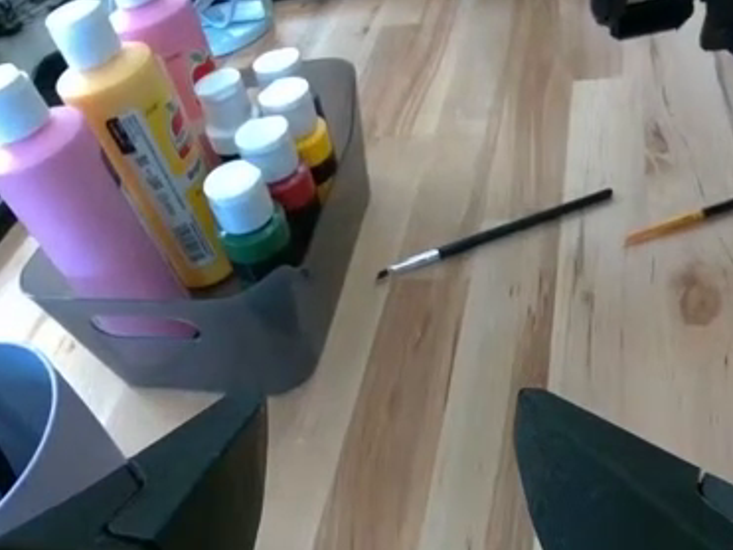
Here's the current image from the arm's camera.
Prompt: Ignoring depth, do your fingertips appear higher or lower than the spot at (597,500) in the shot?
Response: higher

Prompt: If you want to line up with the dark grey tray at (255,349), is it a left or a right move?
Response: left

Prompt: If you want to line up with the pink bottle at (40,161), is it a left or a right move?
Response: left

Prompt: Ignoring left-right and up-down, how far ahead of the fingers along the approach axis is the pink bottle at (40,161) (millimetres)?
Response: about 172 mm

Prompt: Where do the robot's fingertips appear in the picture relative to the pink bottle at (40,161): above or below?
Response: below

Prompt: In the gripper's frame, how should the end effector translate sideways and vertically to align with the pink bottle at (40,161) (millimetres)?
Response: left: 131 mm, then up: 25 mm

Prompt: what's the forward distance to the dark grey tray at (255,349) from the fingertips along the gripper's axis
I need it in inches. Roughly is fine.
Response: about 7 in

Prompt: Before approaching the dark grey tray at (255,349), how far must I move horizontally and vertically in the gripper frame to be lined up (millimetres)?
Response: left: 46 mm, then down: 62 mm

